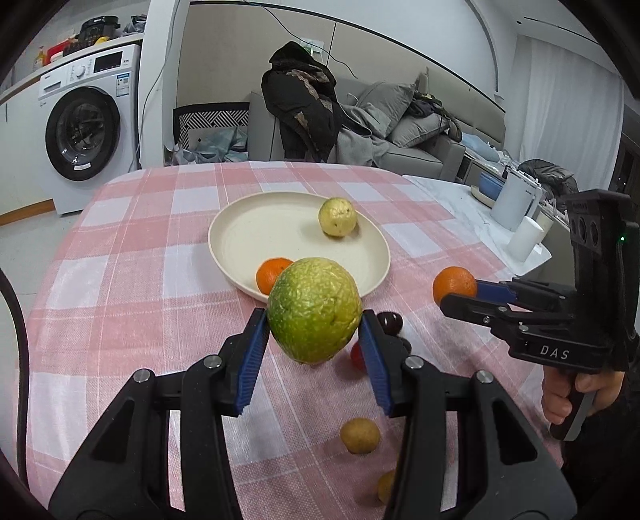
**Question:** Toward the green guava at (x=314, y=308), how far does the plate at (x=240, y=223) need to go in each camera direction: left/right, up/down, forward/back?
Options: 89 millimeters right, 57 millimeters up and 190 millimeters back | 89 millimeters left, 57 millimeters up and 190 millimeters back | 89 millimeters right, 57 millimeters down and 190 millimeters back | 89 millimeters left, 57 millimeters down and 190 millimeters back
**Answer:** 89 millimeters right, 57 millimeters down and 190 millimeters back

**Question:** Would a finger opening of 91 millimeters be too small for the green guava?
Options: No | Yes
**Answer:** No

